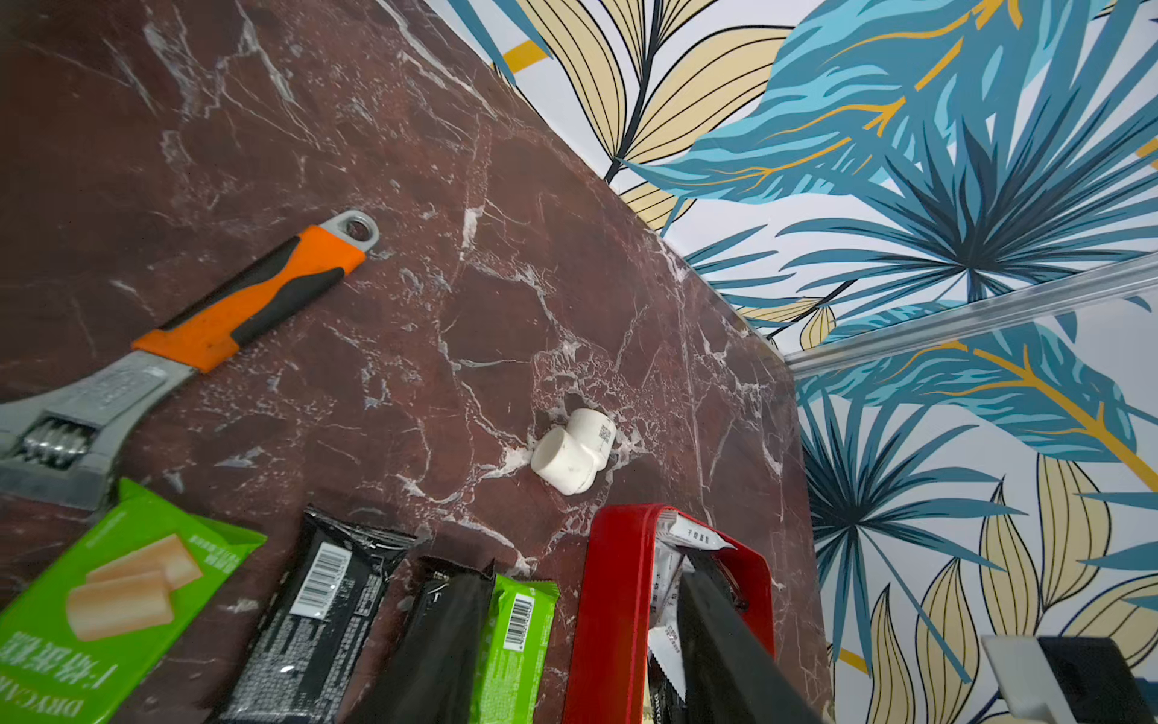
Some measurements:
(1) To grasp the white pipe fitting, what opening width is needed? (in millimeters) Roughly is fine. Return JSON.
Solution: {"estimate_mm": 46}
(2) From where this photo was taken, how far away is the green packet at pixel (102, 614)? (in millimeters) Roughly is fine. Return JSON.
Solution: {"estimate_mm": 138}
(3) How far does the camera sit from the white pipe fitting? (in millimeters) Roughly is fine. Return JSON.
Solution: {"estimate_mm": 277}
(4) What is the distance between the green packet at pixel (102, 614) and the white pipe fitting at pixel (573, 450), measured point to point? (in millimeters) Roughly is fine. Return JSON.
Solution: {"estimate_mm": 213}
